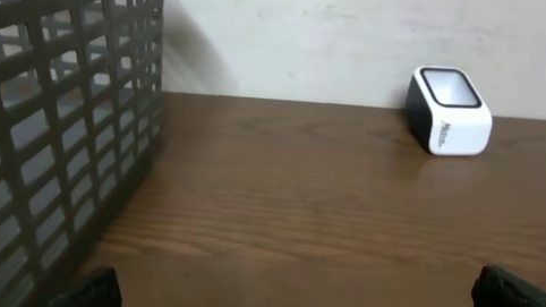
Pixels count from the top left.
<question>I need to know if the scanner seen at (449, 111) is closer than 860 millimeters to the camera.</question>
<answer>Yes.</answer>
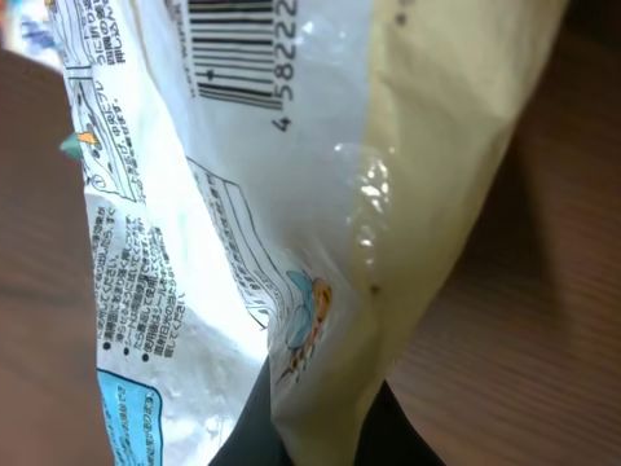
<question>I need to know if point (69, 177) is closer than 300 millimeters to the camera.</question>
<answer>Yes.</answer>
